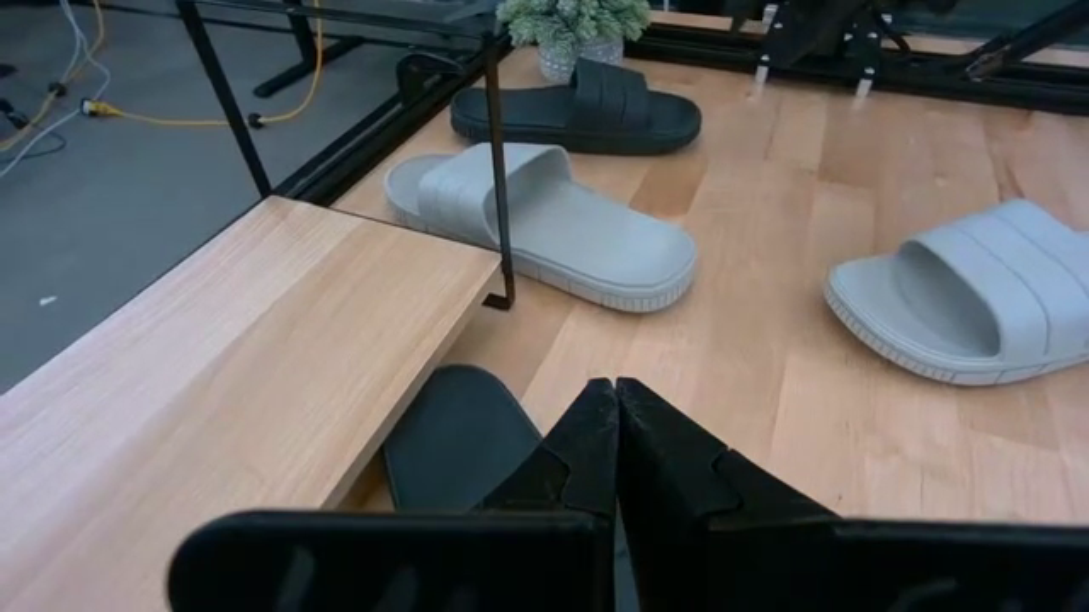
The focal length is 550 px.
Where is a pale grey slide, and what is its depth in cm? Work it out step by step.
Location: (965, 306)
Opposite edges: (945, 225), (990, 383)
Span in pixels = sqrt((990 - 945)^2 + (383 - 225)^2) = 164 px
True span ≈ 9.9 cm
Distance = focal length * true span / span in pixels = 550 * 9.9 / 164 = 33.2 cm
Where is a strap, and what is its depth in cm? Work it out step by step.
Location: (610, 107)
Opposite edges: (576, 93), (649, 99)
Span in pixels = sqrt((649 - 576)^2 + (99 - 93)^2) = 73 px
True span ≈ 6.8 cm
Distance = focal length * true span / span in pixels = 550 * 6.8 / 73 = 51.2 cm
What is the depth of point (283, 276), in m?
0.34
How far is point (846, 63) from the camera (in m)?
0.60
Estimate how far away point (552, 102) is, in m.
0.55
